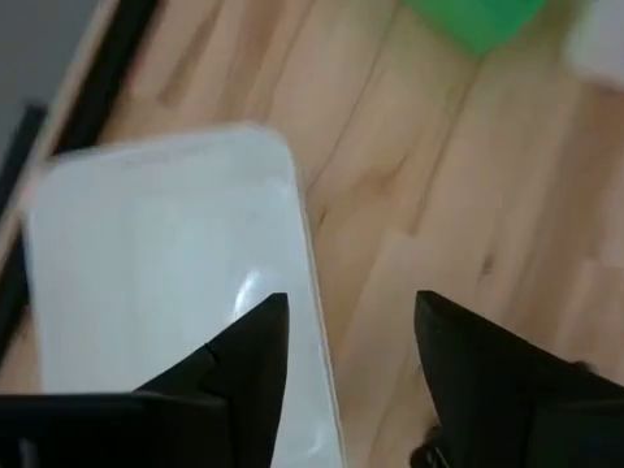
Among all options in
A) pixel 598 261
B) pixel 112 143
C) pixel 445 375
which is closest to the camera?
pixel 445 375

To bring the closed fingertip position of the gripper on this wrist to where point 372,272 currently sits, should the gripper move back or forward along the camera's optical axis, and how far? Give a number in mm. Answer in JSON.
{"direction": "forward", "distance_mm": 189}

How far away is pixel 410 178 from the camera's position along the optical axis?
11.97 inches

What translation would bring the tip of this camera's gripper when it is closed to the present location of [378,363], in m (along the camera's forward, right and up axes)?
(0.182, 0.036, -0.070)

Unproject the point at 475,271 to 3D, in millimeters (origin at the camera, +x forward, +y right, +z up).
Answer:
(293, 114, -26)

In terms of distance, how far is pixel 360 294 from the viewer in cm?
29.8

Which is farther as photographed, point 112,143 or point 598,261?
point 112,143

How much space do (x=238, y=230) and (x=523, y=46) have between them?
0.25 meters

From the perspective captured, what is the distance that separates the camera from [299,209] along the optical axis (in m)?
0.31

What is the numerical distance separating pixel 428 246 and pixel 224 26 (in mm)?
231

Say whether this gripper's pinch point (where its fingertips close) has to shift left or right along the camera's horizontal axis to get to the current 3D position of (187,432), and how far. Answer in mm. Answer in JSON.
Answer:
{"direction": "left", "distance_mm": 23}

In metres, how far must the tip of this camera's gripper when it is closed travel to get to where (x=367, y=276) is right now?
0.19

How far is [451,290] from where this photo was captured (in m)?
0.29

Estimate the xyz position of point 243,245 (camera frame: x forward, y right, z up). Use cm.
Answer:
(30.8, -5.0, -0.8)

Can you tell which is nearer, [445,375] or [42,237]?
[445,375]

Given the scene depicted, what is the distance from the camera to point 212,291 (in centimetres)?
30.6

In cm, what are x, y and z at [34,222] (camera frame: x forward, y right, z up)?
(32.2, -21.4, 0.9)

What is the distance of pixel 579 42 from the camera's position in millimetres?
304

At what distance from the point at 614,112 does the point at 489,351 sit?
310mm

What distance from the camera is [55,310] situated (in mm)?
313

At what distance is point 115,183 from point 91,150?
0.03m

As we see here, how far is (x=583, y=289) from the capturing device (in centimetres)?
28.6

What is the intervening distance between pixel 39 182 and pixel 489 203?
1.097 ft

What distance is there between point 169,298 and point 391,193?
0.18m

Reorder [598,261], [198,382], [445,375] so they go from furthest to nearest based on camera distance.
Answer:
[598,261]
[445,375]
[198,382]

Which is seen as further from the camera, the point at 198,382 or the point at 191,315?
the point at 191,315

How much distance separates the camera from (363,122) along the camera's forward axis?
31.2 cm
